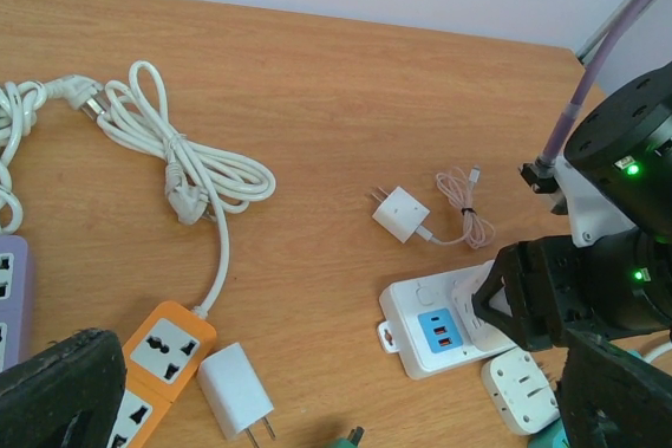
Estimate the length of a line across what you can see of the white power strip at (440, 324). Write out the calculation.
Physical span ≈ 7.9 cm
Opposite edges: (426, 277), (454, 367)
Span in the image = √((454 − 426)² + (367 − 277)²) = 94 px
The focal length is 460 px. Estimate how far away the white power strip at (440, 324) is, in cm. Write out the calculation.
Distance = focal length × physical span ÷ span in the image = 460 × 7.9 ÷ 94 = 38.7 cm
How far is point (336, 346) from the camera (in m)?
0.383
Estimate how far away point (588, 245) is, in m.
0.284
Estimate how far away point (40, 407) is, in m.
0.071
